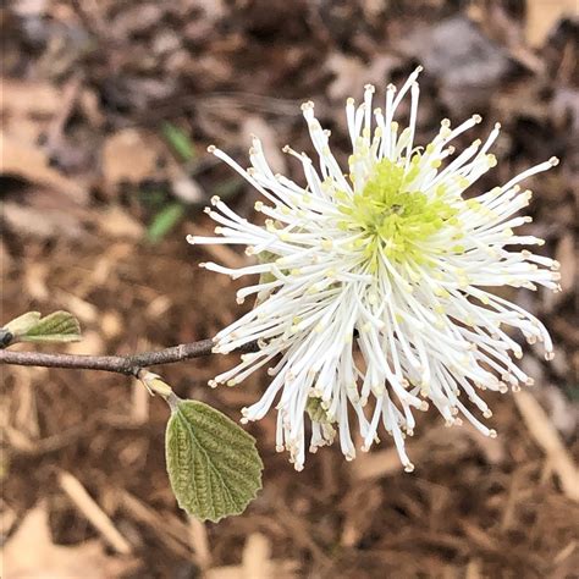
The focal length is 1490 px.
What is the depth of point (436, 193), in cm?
16.8
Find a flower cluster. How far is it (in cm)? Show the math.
Pixel: (379, 281)
Edge pixels: (298, 468), (419, 69)
Apparent size = sqrt((419 - 298)^2 + (468 - 69)^2) = 417 px
Physical size ≈ 4.7 cm
Depth = focal length * physical size / apparent size = 1490 * 4.7 / 417 = 16.8 cm
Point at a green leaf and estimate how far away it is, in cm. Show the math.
Pixel: (210, 462)
Edge pixels: (183, 401), (233, 513)
Apparent size = sqrt((233 - 183)^2 + (513 - 401)^2) = 123 px
Physical size ≈ 1.5 cm
Depth = focal length * physical size / apparent size = 1490 * 1.5 / 123 = 18.2 cm
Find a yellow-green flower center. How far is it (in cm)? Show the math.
Pixel: (396, 213)
Edge pixels: (340, 208), (455, 218)
Apparent size = sqrt((455 - 340)^2 + (218 - 208)^2) = 115 px
Physical size ≈ 1.3 cm
Depth = focal length * physical size / apparent size = 1490 * 1.3 / 115 = 16.8 cm
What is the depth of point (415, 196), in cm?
16.8
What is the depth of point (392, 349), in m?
0.164
